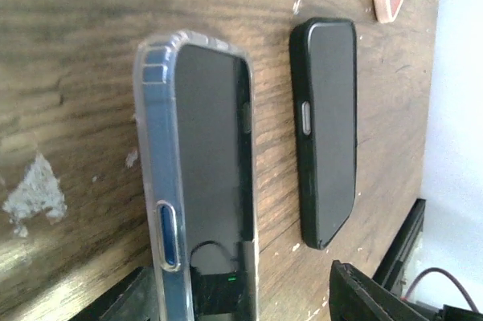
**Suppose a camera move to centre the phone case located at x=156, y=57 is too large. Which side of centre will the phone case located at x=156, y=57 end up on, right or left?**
right

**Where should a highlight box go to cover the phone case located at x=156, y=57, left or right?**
left

